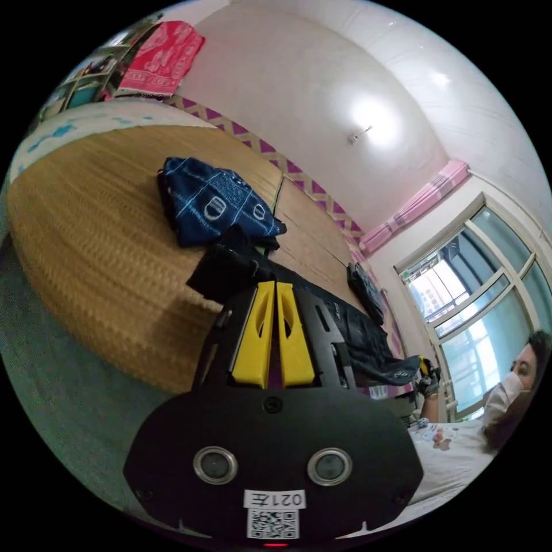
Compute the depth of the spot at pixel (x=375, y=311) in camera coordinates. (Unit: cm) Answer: In this image, the depth of the spot at pixel (x=375, y=311) is roughly 94.9cm.
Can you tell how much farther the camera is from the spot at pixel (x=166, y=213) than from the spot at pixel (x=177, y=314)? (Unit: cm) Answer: The front-to-back separation from the spot at pixel (x=177, y=314) back to the spot at pixel (x=166, y=213) is 8.5cm.
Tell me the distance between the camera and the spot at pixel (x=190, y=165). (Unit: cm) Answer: The depth of the spot at pixel (x=190, y=165) is 35.2cm.
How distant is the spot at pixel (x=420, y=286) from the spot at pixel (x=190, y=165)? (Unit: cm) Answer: The distance separating the spot at pixel (x=190, y=165) and the spot at pixel (x=420, y=286) is roughly 248.8cm.
